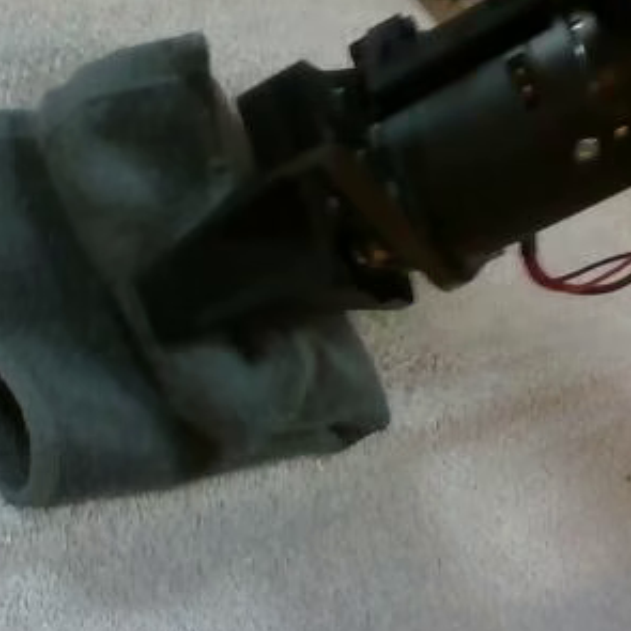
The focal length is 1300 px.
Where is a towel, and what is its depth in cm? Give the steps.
Location: (39, 210)
Endpoints: (45, 102), (206, 473)
Apparent size = √((206 - 45)² + (473 - 102)²) = 404 px
True size ≈ 12.9 cm
Distance = focal length × true size / apparent size = 1300 × 12.9 / 404 = 41.5 cm
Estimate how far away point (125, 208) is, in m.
0.409
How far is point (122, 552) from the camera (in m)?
0.400
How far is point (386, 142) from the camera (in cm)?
33.8
